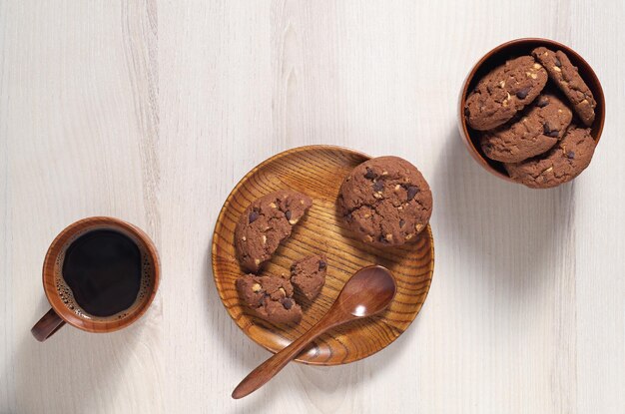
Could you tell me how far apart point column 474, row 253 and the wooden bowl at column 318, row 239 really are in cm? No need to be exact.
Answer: 11 centimeters
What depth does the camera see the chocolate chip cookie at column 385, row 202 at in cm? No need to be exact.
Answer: 63 centimeters
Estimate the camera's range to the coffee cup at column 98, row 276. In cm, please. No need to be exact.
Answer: 64 centimeters
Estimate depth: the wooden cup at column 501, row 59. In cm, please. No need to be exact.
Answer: 62 centimeters
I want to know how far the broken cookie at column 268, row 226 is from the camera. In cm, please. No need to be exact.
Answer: 63 centimeters
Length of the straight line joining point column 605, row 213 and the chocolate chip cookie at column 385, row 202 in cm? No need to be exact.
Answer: 16 centimeters
